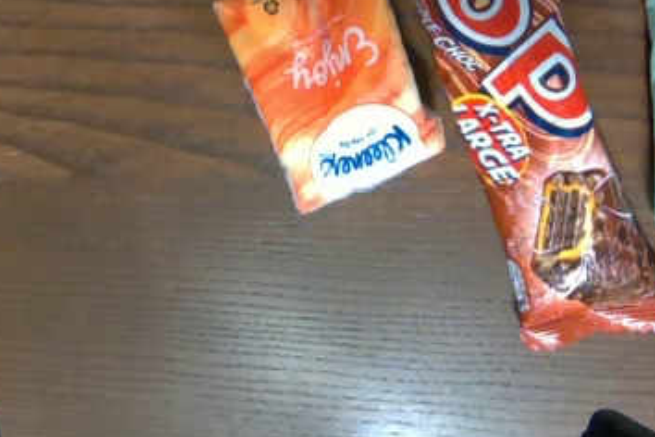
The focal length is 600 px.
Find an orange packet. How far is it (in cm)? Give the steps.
Pixel: (306, 19)
Endpoints: (255, 103), (401, 42)
Size in pixels = √((401 - 255)² + (103 - 42)²) = 158 px
True size ≈ 4.8 cm
Distance from the camera = focal length × true size / size in pixels = 600 × 4.8 / 158 = 18.2 cm
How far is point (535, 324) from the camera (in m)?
0.207
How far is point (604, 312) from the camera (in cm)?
19.8
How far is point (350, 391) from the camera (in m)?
0.235
